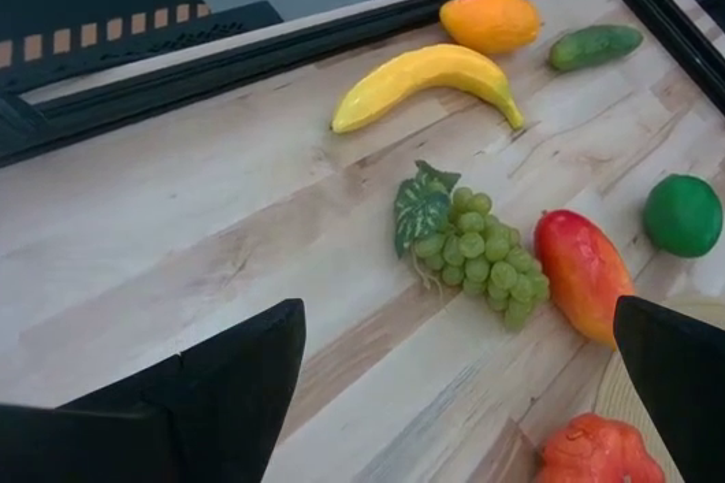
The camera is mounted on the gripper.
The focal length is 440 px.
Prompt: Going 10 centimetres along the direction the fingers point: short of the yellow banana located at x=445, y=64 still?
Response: yes

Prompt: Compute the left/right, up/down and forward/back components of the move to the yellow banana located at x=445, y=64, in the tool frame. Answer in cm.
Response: Move the gripper 1.1 centimetres right, 6.9 centimetres up and 32.6 centimetres forward.

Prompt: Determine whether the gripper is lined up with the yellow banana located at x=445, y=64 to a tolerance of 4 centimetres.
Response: no

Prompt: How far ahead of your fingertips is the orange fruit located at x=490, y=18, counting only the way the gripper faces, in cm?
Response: About 37.8 centimetres along the axis.

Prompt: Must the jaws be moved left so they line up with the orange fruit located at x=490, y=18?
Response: no

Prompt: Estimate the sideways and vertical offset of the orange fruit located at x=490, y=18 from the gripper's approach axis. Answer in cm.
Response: The in-plane displacement from the gripper axis to the orange fruit located at x=490, y=18 amounts to 5.7 centimetres right and 11.3 centimetres up.

